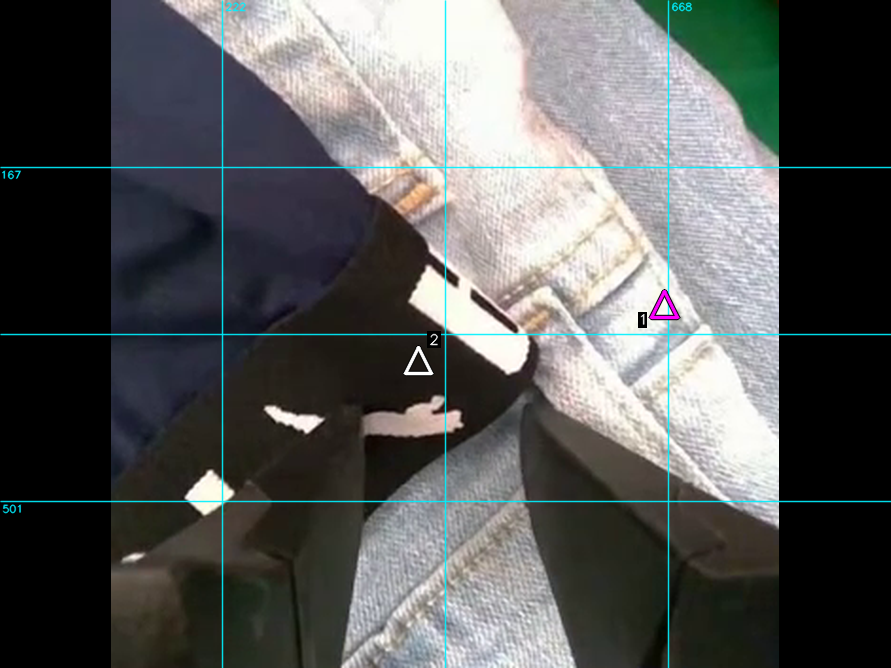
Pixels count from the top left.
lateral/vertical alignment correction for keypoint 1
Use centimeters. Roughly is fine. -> 4 to the right; 2 up
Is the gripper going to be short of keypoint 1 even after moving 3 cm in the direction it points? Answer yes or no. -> no
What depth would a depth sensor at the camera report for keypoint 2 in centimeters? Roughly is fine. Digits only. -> 11
